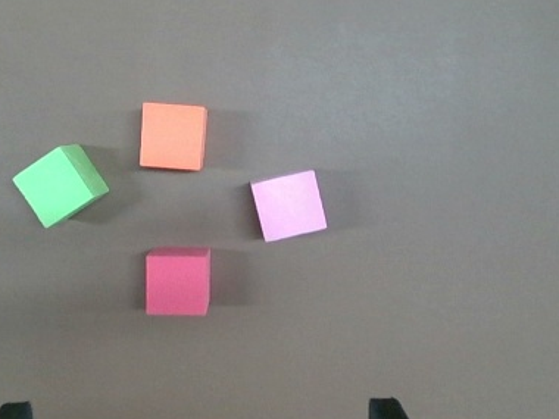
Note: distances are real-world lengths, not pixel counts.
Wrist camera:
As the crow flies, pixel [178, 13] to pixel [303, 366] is forty-one centimetres.
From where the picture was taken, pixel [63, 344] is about sixty-two centimetres away.
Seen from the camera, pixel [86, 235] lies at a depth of sixty-one centimetres.
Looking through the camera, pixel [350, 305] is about sixty-three centimetres away.
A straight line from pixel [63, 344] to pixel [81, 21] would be thirty-six centimetres long.
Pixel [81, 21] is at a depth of fifty-nine centimetres.
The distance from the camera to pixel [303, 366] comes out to sixty-four centimetres.
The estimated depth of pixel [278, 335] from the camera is sixty-three centimetres.
